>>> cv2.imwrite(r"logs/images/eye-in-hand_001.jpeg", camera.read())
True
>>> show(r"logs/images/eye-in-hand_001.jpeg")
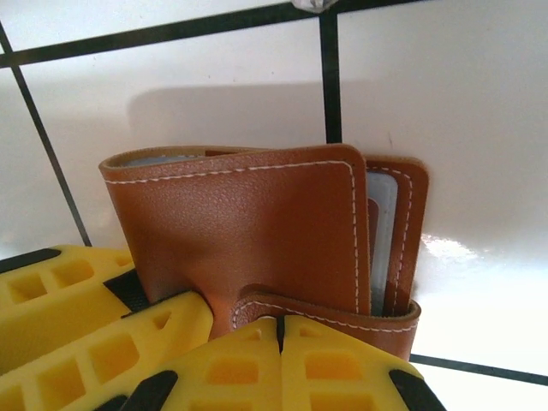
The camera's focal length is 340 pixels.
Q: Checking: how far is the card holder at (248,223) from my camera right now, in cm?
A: About 8.0 cm
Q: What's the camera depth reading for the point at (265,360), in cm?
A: About 6.7 cm
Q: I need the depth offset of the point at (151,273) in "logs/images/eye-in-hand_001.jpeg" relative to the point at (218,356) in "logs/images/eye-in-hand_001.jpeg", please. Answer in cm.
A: About 2.8 cm
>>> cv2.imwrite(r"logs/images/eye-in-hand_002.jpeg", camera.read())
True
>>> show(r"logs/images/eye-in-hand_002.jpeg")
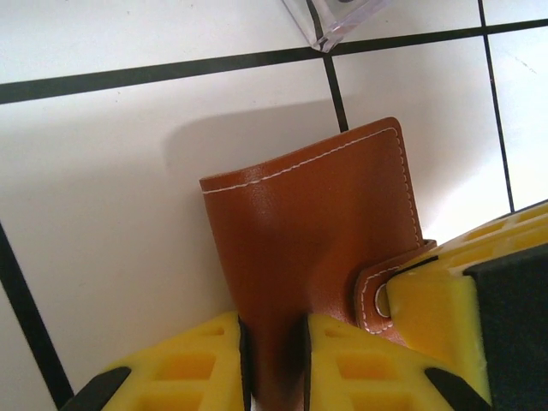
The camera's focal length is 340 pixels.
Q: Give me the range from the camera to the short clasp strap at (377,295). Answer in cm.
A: About 10.1 cm
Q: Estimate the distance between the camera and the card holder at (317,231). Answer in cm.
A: About 9.1 cm
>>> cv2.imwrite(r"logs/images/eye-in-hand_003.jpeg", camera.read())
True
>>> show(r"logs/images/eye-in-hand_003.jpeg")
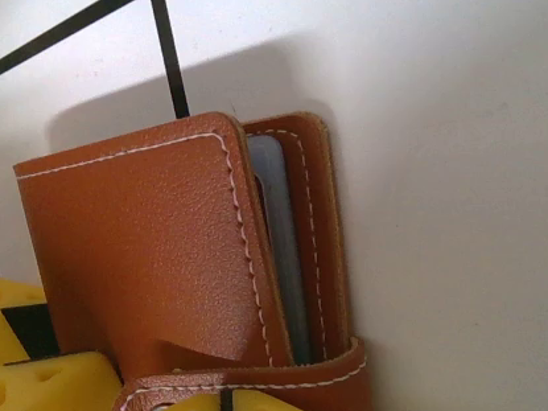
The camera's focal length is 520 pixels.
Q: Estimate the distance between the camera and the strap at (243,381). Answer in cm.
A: About 8.7 cm
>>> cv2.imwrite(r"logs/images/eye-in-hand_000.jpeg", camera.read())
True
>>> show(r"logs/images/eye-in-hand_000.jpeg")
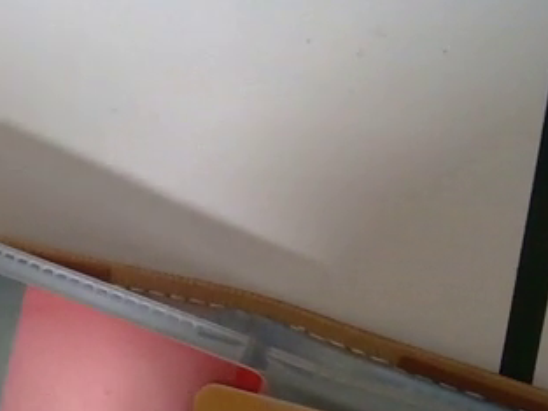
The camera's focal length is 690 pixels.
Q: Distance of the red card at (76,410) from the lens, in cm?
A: About 9.4 cm
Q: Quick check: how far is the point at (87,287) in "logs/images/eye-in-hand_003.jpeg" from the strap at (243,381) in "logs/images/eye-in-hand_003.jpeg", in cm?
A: About 4.6 cm
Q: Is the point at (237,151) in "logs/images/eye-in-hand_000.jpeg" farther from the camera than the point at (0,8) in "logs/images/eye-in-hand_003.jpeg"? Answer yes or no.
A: No
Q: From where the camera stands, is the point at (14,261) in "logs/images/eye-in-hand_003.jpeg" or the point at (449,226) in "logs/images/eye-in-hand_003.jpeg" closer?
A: The point at (449,226) in "logs/images/eye-in-hand_003.jpeg"
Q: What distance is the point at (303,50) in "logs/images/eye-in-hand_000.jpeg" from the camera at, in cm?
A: About 9.6 cm
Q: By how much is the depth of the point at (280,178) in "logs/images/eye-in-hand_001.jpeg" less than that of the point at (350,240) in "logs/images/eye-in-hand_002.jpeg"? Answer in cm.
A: 2.5 cm
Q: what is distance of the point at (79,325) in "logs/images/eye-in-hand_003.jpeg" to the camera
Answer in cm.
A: About 11.8 cm
